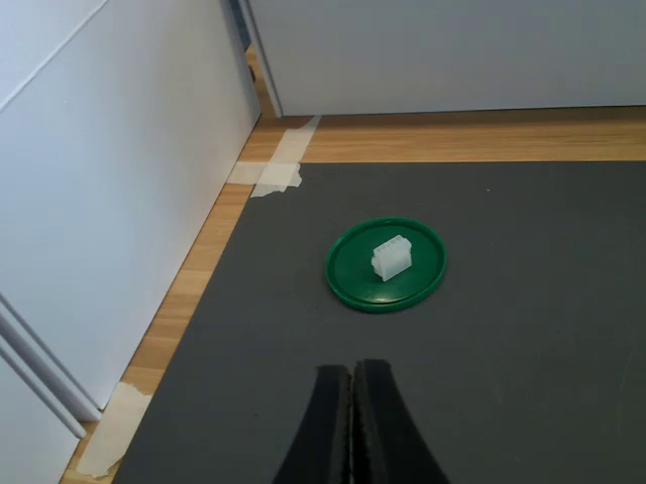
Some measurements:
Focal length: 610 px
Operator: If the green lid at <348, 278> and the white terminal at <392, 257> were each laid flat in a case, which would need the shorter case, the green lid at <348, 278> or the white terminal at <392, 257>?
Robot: the white terminal
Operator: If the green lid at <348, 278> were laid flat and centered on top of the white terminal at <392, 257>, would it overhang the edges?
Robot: yes
